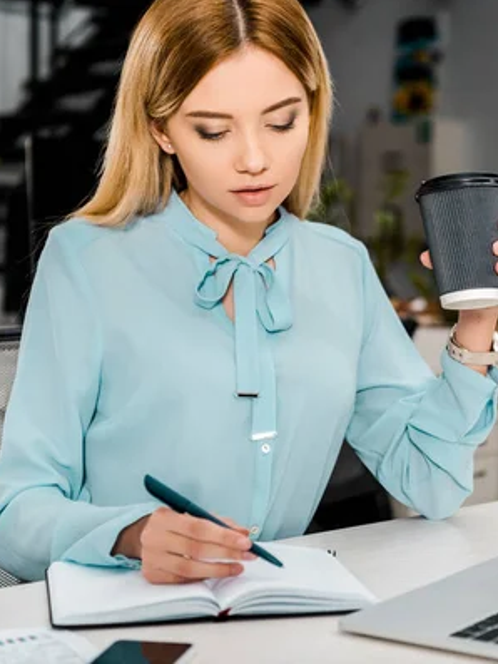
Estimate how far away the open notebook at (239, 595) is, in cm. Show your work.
Endpoints: (46, 593), (355, 576)
Physical size ≈ 26.3 cm
Size in pixels = sqrt((355 - 46)^2 + (593 - 576)^2) = 309 px
Focal length ≈ 1300 px
Depth = focal length * physical size / size in pixels = 1300 * 26.3 / 309 = 110.6 cm
